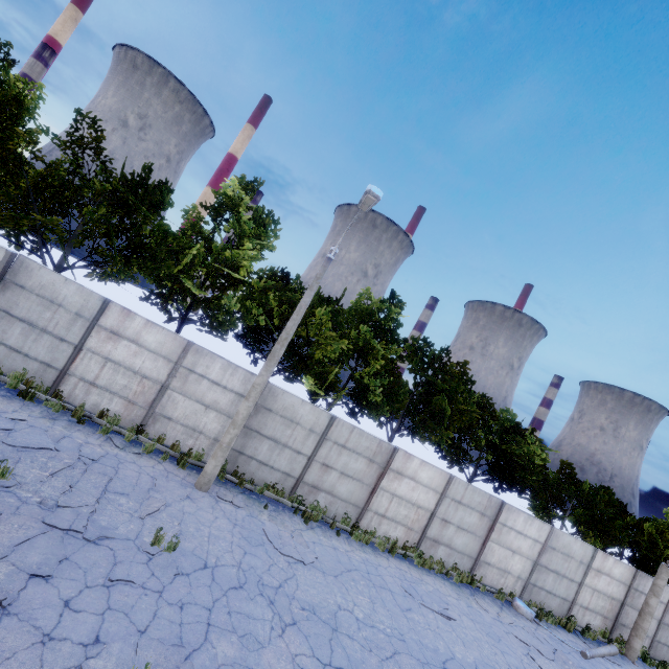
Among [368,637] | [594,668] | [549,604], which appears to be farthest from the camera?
[549,604]

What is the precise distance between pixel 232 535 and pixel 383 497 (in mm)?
6829

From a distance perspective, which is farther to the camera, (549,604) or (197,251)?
(549,604)

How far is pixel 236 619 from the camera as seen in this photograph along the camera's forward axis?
676 centimetres

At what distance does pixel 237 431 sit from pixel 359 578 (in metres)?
5.95

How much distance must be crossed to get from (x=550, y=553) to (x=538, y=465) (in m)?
7.98

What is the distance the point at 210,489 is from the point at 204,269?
358 inches

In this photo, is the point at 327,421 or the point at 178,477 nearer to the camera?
the point at 178,477

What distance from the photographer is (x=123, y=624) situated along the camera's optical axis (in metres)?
5.54

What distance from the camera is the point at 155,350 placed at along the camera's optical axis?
38.9 ft

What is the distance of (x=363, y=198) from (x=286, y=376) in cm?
1098

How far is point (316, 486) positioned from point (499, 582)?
999cm

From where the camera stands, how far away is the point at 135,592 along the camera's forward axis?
20.3 feet

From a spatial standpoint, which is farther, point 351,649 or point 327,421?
point 327,421

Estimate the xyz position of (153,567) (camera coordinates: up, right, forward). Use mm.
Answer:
(-4805, -3747, 6910)

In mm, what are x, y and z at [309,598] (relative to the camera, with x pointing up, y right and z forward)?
(-6658, -620, 8438)

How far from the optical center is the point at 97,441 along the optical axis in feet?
33.3

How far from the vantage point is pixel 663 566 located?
16203 mm

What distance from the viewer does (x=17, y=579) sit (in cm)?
532

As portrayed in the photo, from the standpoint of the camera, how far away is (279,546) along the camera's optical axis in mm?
9883

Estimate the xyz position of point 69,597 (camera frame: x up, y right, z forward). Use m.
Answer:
(-4.33, -4.36, 5.51)

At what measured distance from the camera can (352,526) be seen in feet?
43.7

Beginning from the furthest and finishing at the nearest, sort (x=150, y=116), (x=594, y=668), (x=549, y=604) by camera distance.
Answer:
(x=150, y=116) → (x=549, y=604) → (x=594, y=668)
